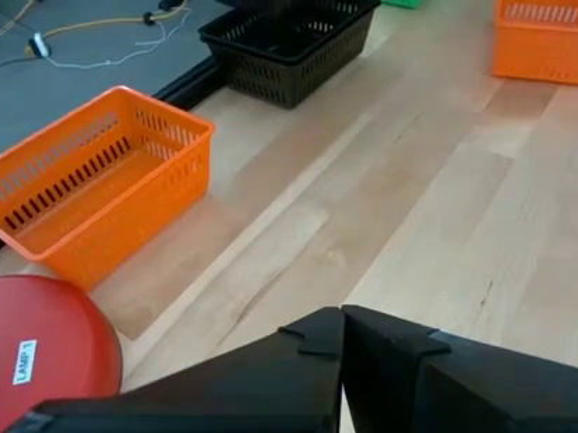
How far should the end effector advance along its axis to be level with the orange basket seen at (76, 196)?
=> 0.249 m
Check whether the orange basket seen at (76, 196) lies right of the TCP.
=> No
